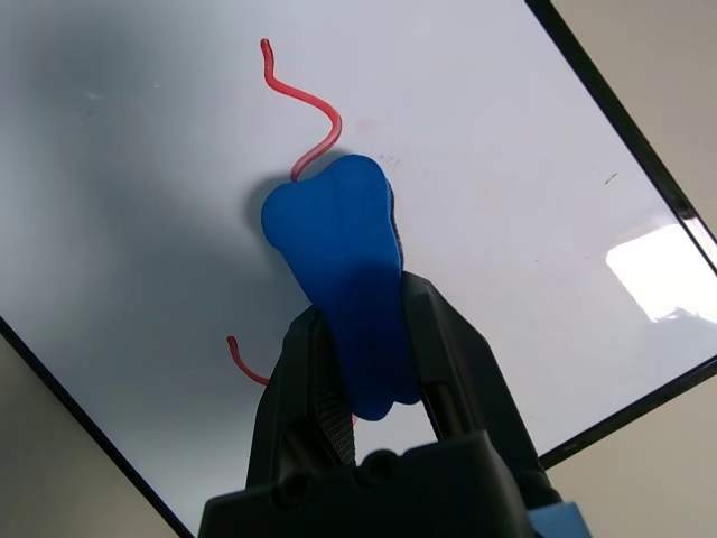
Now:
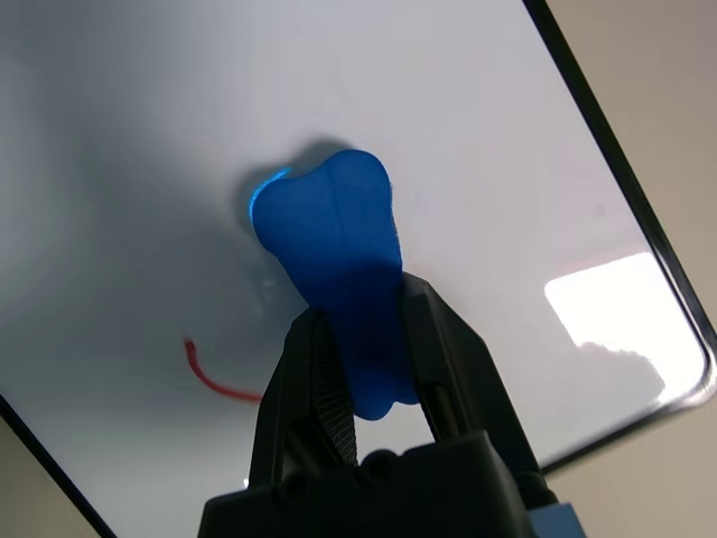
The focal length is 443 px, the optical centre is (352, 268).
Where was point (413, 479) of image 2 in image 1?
on the gripper
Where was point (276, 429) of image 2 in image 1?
on the gripper
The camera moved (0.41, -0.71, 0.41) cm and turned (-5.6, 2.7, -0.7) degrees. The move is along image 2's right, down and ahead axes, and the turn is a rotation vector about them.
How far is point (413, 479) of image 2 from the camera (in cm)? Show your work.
Match in image 1: it moves with the camera, so can't triangulate
Depth: about 6.1 cm
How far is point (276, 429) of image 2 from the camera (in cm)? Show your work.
Match in image 1: it moves with the camera, so can't triangulate
Depth: about 9.1 cm
